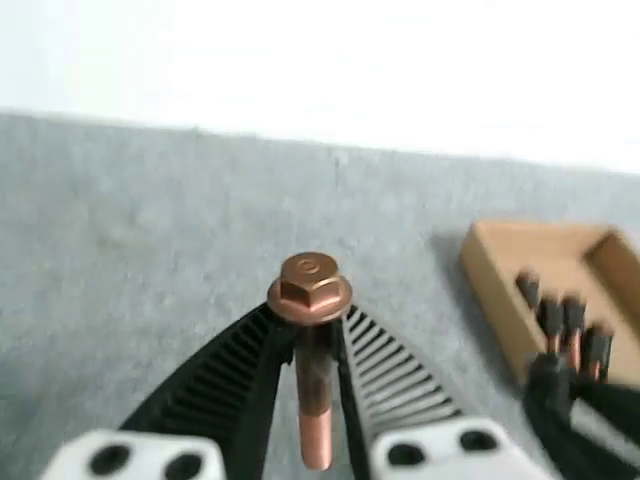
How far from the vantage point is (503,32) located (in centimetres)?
47.2

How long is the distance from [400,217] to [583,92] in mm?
288

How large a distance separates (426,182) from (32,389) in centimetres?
40.9

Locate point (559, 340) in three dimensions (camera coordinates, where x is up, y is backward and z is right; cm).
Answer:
(-7.9, -35.9, 19.0)

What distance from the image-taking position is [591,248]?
0.446m

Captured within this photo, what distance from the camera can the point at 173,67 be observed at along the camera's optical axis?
45.5 centimetres

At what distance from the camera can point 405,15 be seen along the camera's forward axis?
447mm

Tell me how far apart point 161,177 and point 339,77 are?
0.213 meters

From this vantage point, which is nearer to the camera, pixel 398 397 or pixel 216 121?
pixel 398 397

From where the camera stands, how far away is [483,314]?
38.0cm

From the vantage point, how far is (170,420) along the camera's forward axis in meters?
0.085

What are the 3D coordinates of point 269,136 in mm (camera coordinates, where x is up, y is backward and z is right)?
(120, -519, -58)

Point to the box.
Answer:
(520,291)

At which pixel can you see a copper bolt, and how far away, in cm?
[311,351], 12.0 cm

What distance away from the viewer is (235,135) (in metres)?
0.509

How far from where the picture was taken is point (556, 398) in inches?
8.09

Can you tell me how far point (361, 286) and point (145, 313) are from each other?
0.556 ft

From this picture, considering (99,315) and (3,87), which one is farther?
(3,87)

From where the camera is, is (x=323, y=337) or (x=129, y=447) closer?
(x=129, y=447)
